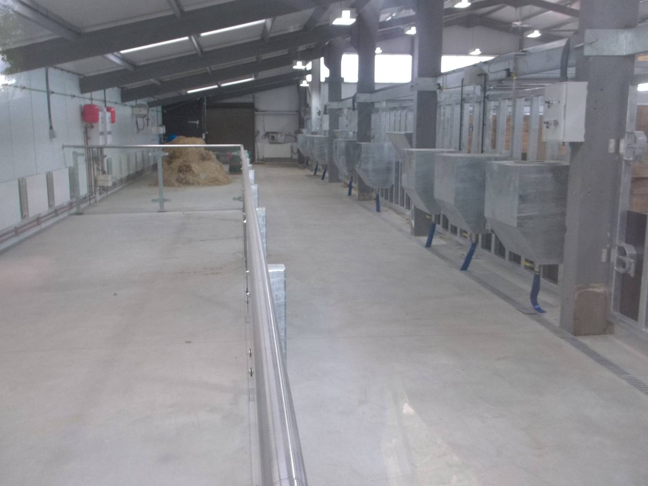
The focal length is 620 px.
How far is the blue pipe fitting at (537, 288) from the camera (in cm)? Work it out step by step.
Edges: (535, 270), (540, 313)
True size: about 35.7 cm
Size in pixels = sqrt((540 - 535)^2 + (313 - 270)^2) = 43 px
Distance from the camera = focal length * true size / size in pixels = 620 * 35.7 / 43 = 514.7 cm
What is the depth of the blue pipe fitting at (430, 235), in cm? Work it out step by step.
Edges: (434, 222), (427, 247)
True size: about 33.3 cm
Size in pixels = sqrt((434 - 427)^2 + (247 - 222)^2) = 26 px
Distance from the camera = focal length * true size / size in pixels = 620 * 33.3 / 26 = 794.1 cm
